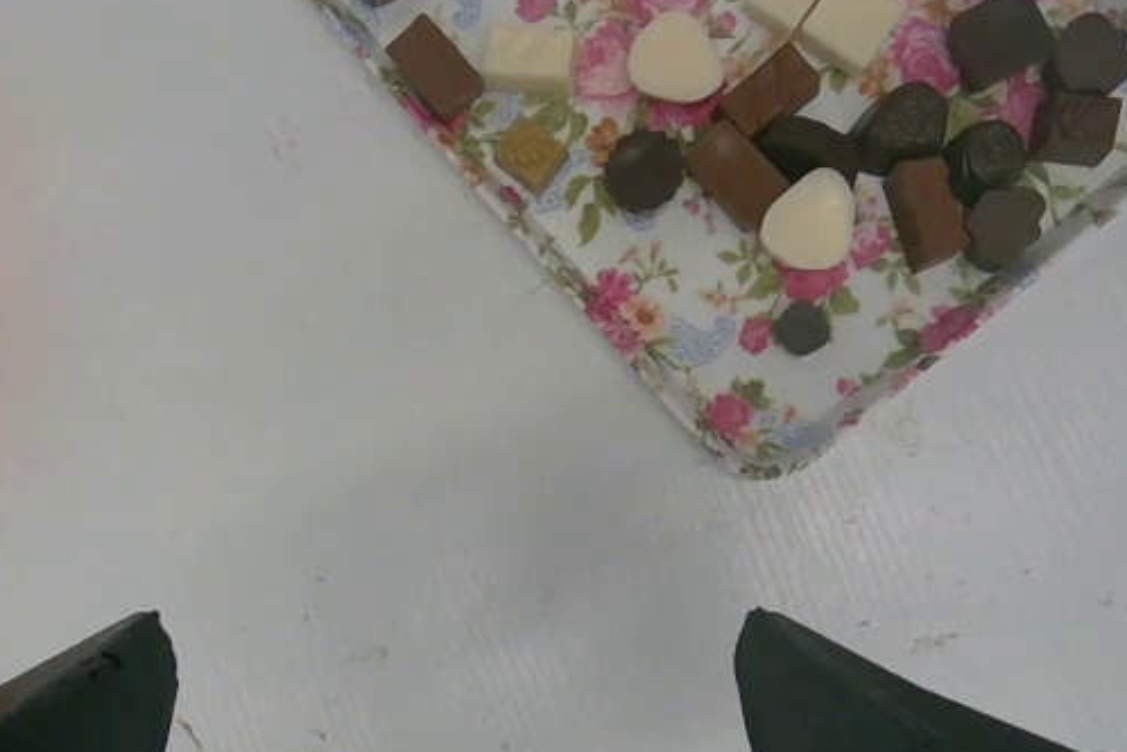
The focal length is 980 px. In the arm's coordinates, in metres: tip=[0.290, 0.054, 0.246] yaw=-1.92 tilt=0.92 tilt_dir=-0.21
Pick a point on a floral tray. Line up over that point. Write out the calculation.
Floral tray: pixel (673, 279)
Where the gripper would land: (573, 585)
Gap right in the image ≈ 0.039 m
Gap up in the image ≈ 0.115 m
Image right, in the arm's axes = (cos(yaw), sin(yaw)) = (cos(-1.92), sin(-1.92)) = (-0.342, -0.940)
Image up, in the arm's axes = (-sin(yaw), cos(yaw)) = (0.940, -0.342)
Move = gap right × image right + gap up × image up = 0.039 × (-0.342, -0.940) + 0.115 × (0.940, -0.342) = (0.095, -0.076) m
Target = tip + move = (0.290, 0.054) + (0.095, -0.076) = (0.385, -0.022) m
Length of the move = √(0.095² + (-0.076)²) = 0.122 m
Lined up already (within 0.02 m)? 0.122 ≥ 0.02, so no
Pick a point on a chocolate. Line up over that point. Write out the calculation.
Chocolate: pixel (440, 75)
Where the gripper would land: (573, 585)
Gap right in the image ≈ -0.046 m
Gap up in the image ≈ 0.192 m
Image right, in the arm's axes = (cos(yaw), sin(yaw)) = (cos(-1.92), sin(-1.92)) = (-0.342, -0.940)
Image up, in the arm's axes = (-sin(yaw), cos(yaw)) = (0.940, -0.342)
Move = gap right × image right + gap up × image up = -0.046 × (-0.342, -0.940) + 0.192 × (0.940, -0.342) = (0.196, -0.022) m
Target = tip + move = (0.290, 0.054) + (0.196, -0.022) = (0.486, 0.032) m
Length of the move = √(0.196² + (-0.022)²) = 0.197 m
Lined up already (within 0.02 m)? 0.197 ≥ 0.02, so no
